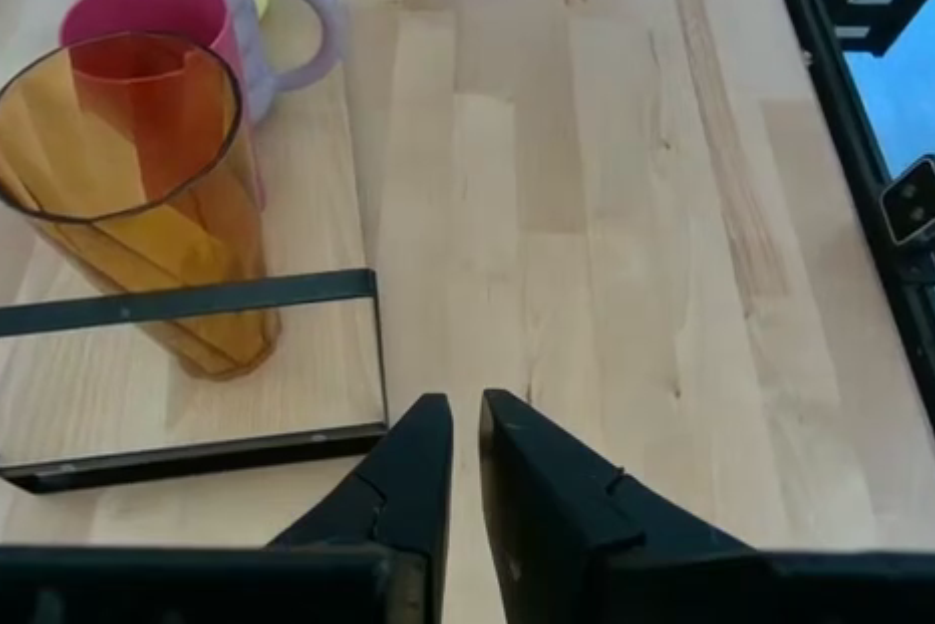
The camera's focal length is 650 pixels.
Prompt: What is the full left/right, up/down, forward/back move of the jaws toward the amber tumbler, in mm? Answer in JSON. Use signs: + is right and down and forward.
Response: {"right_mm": -124, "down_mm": -35, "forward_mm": 174}

